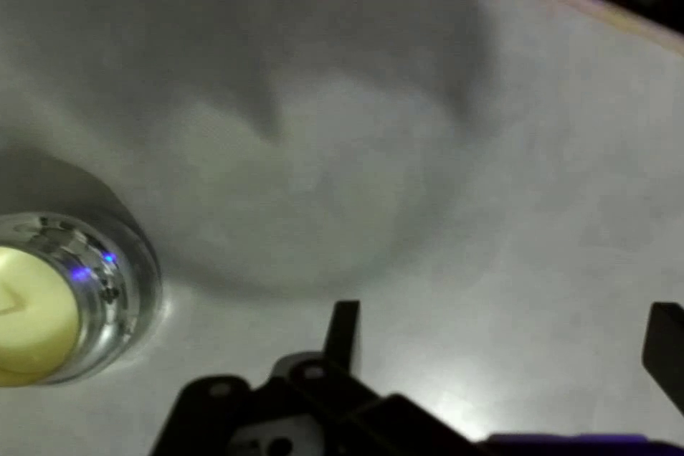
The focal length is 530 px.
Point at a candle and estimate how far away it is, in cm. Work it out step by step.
Position in the image: (15, 320)
Edge pixels: (14, 249), (14, 384)
Span in pixels = 384 - 249 = 135 px
Real span ~ 5.4 cm
Distance = focal length * real span / span in pixels = 530 * 5.4 / 135 = 21.2 cm
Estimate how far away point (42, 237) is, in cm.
20.7
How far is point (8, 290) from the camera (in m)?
0.200
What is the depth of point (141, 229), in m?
0.257
